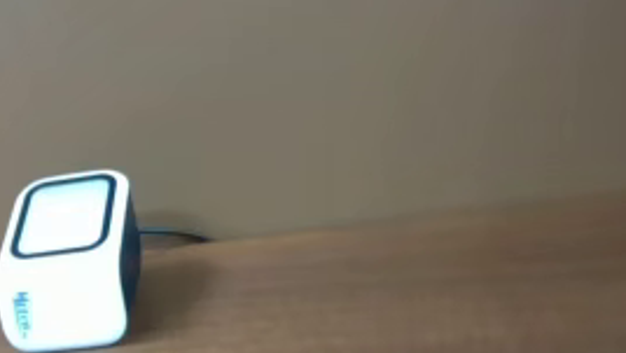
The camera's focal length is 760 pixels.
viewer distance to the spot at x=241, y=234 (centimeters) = 63
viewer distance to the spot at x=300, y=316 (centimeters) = 50
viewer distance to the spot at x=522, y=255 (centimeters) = 55
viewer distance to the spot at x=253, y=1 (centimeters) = 57
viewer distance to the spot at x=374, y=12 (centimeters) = 57
